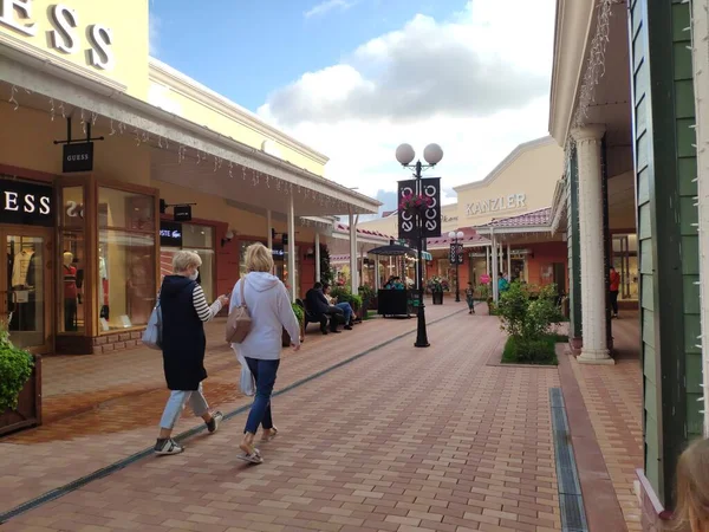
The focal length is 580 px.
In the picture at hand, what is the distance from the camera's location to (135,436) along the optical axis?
481cm

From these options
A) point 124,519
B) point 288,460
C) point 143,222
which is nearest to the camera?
point 124,519

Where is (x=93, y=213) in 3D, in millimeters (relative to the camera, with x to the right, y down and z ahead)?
(-4151, -838, 9266)

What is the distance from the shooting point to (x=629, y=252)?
20906 mm

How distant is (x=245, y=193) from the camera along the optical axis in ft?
44.9

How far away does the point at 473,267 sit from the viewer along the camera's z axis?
116 feet

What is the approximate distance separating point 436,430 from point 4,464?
328 centimetres

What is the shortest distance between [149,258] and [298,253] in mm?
12139

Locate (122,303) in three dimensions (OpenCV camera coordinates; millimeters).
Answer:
(-4049, 649, 10141)

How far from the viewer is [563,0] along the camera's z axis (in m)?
5.27

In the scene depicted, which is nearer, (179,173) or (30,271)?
(30,271)

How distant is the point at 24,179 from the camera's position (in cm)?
867

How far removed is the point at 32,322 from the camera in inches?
353

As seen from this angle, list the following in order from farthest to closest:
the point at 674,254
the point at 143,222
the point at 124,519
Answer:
the point at 143,222, the point at 124,519, the point at 674,254

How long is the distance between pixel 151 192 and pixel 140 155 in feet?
2.31

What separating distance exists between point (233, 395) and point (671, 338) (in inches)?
196

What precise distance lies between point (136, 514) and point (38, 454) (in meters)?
1.58

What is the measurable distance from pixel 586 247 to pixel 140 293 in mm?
7551

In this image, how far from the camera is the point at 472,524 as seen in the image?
311 centimetres

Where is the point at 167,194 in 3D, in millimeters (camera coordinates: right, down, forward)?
(-4413, -1685, 13703)

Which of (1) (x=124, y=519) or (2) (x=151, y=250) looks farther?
(2) (x=151, y=250)

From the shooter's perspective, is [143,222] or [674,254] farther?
[143,222]

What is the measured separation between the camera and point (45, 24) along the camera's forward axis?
8.97 meters
